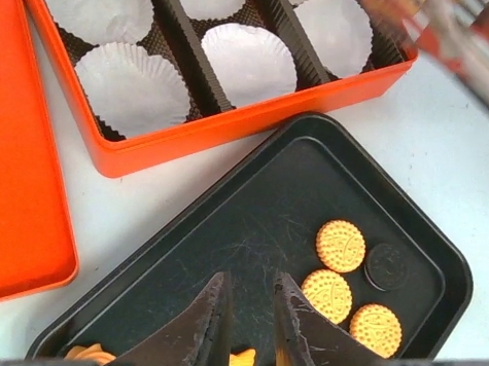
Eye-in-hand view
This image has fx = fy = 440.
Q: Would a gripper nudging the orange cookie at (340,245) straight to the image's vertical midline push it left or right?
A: left
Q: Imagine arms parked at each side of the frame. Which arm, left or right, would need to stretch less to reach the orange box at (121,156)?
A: left
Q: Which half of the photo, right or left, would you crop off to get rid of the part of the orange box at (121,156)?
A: left
